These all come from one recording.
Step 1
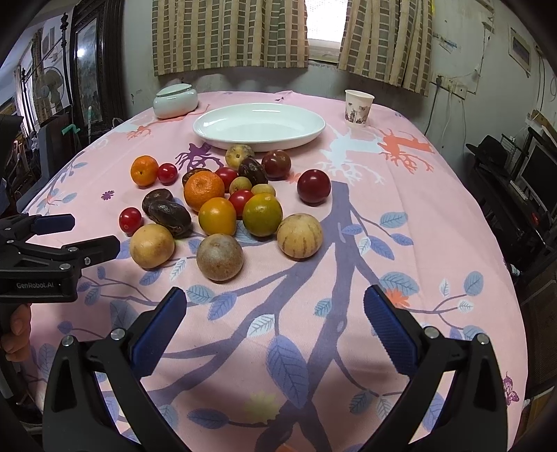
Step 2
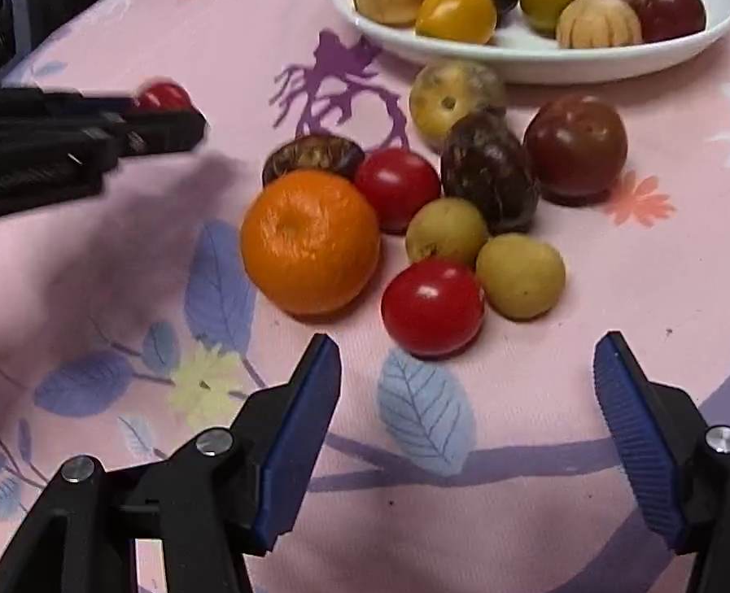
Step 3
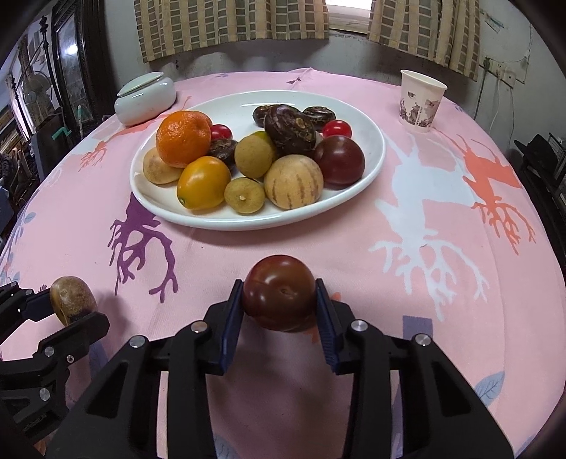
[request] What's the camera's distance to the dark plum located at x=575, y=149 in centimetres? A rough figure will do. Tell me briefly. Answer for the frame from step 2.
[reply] About 16 centimeters.
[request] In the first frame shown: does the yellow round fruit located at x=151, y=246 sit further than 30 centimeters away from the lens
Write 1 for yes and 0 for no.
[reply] 0
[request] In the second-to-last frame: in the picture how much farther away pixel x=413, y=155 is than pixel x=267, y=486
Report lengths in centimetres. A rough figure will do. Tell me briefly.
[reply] Around 10 centimeters deeper.
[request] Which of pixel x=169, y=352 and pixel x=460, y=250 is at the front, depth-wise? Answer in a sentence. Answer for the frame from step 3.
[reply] That's pixel x=169, y=352.
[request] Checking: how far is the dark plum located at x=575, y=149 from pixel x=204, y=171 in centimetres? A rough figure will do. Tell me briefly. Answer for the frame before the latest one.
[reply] ~17 centimeters
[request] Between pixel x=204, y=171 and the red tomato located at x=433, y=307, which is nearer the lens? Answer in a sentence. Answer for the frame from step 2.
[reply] The red tomato located at x=433, y=307 is in front.
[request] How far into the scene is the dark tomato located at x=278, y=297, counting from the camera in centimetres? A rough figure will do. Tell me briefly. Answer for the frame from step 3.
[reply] Roughly 10 centimeters from the viewpoint.
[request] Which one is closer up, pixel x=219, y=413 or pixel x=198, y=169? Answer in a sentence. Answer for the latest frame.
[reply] Pretty sure it's pixel x=219, y=413.
